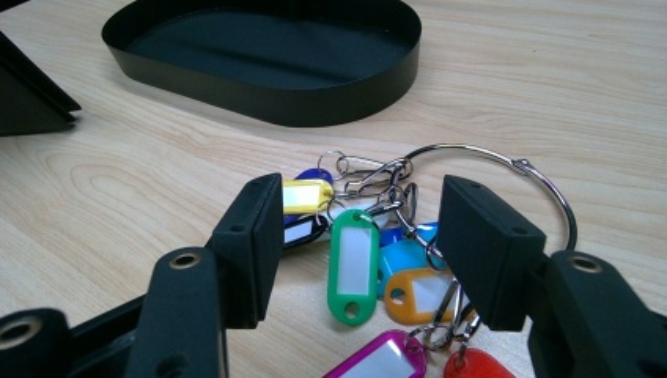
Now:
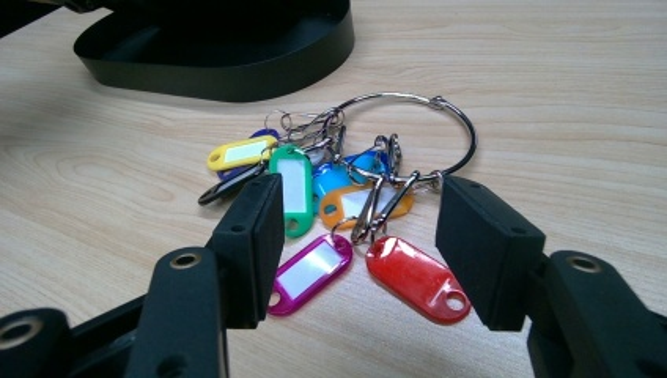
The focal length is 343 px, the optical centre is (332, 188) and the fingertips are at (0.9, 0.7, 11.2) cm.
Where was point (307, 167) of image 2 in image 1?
[374, 238]
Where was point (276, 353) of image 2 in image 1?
out of view
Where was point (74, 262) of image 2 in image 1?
[84, 310]
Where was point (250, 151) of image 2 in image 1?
[300, 198]
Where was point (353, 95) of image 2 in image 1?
[419, 139]
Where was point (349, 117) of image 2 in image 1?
[416, 168]
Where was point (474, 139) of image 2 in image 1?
[573, 225]
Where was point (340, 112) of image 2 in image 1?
[408, 163]
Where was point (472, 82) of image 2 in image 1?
[559, 144]
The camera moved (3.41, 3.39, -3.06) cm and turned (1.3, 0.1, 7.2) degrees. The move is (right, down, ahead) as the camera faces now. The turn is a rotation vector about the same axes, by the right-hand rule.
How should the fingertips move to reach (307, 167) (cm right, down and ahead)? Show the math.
In image 1: (374, 238)
Lens distortion: small
Without the rotation = (374, 238) rotated by (-1.3, -0.1, -7.2) degrees = (380, 240)
Disparity in x = 380 - 307 = 73 px
Pixels from centre = 380 - 332 = 48 px
Depth = (focal length · move right - pixels from centre · move ahead) / disparity = (343 · 3.41 - 48 · (-3.06)) / 73 = (1169.63 - (-146.88)) / 73 = 1316.51 / 73 = 18.0 cm
Right of the camera = (x - centre x) · depth / focal length = (307 - 332) · 18.0 / 343 = -1.3 cm
Down from the camera = (y - centre y) · depth / focal length = (167 - 188) · 18.0 / 343 = -1.1 cm
Offset = (right, down, depth) - fingertips = (-1.3, -1.1, 18.0) - (0.9, 0.7, 11.2) = (-2.2, -1.8, 6.8) cm
Between the fingers? no
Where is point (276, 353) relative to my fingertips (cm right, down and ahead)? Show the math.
In image 1: out of view, so can't triangulate
Depth by eye ≈ 13.6 cm
Right of the camera = (x - centre x) · depth / focal length = (276 - 332) · 13.6 / 343 = -2.2 cm
Down from the camera = (y - centre y) · depth / focal length = (353 - 188) · 13.6 / 343 = 6.5 cm
Offset = (right, down, depth) - fingertips = (-2.2, 6.5, 13.6) - (0.9, 0.7, 11.2) = (-3.1, 5.8, 2.4) cm
Between the fingers? no
